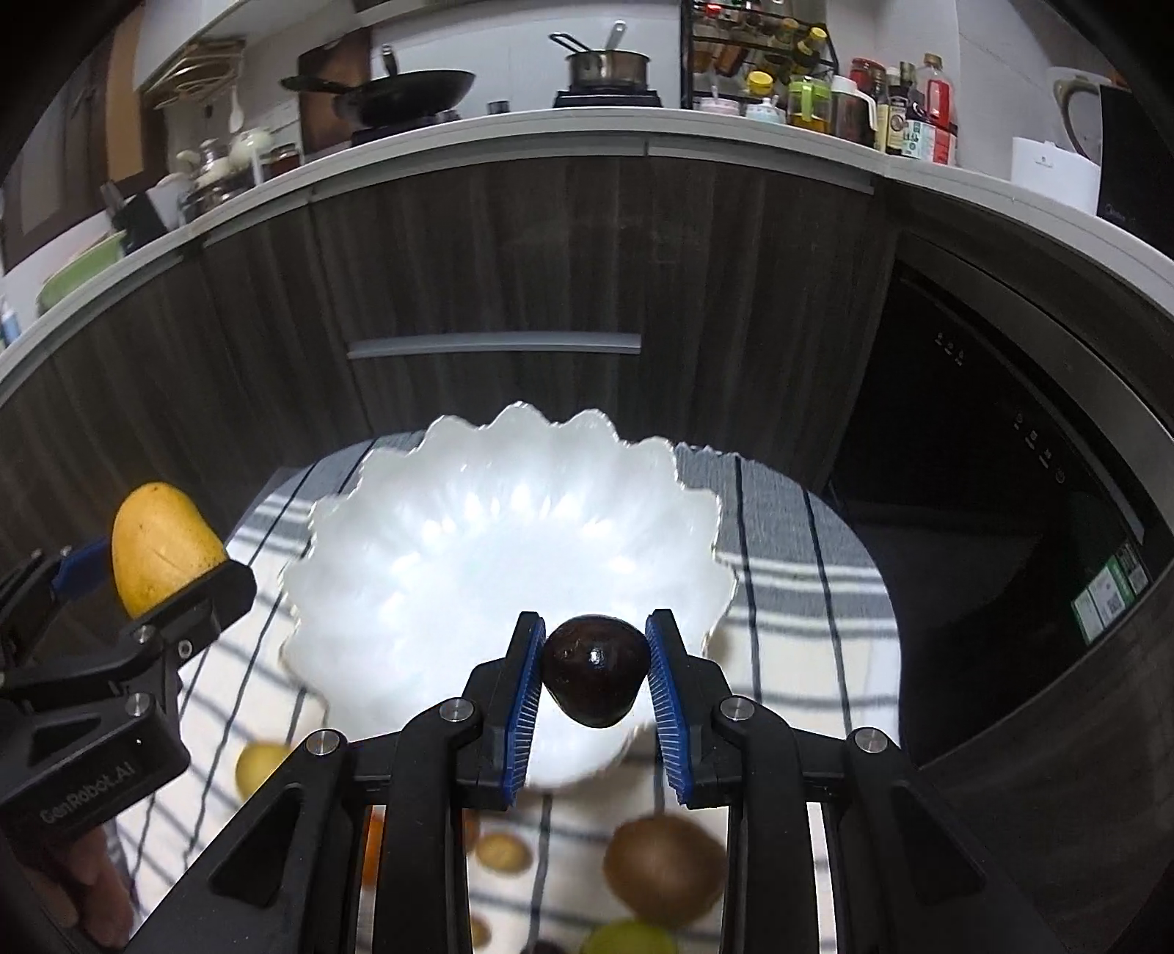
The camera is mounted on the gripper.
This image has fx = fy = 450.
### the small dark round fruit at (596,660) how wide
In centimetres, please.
2.6

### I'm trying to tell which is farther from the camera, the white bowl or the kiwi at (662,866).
white bowl

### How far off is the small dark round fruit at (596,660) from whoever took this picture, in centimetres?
10.3

